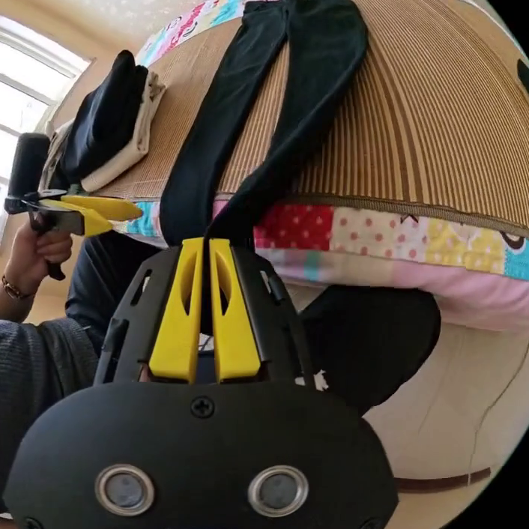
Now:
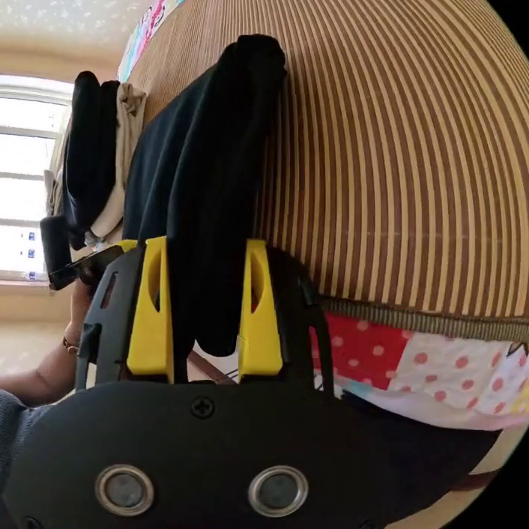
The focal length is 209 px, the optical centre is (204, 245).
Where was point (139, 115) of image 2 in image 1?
[156, 101]
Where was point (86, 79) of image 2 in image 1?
[127, 55]
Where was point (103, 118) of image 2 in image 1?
[131, 91]
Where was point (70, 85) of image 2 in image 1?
[80, 58]
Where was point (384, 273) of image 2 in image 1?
[313, 185]
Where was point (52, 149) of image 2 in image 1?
[42, 112]
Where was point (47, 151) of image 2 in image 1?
[37, 113]
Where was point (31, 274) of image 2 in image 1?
out of view
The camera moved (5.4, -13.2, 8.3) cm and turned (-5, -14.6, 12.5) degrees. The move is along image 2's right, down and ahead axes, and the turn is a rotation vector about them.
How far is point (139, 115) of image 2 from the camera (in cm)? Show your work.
Same point in image 1: (156, 101)
Lens distortion: too large to triangulate
Depth ≈ 45.1 cm
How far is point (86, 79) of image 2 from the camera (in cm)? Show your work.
Same point in image 1: (127, 55)
Lens distortion: too large to triangulate
Depth ≈ 33.8 cm
